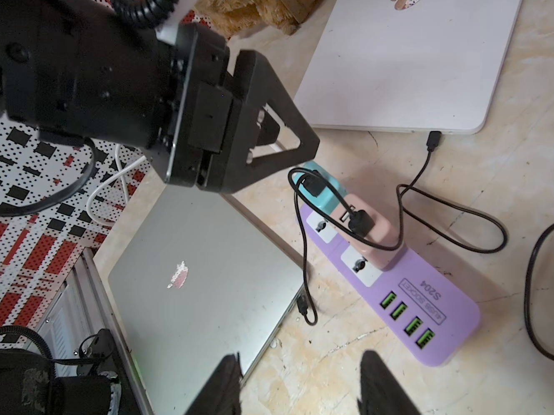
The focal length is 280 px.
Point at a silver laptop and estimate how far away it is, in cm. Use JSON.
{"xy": [206, 285], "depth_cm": 32.6}
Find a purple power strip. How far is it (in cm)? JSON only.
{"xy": [436, 302], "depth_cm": 18.0}
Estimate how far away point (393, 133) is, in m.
0.276
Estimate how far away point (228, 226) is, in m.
0.338
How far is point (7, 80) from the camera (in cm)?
10.3
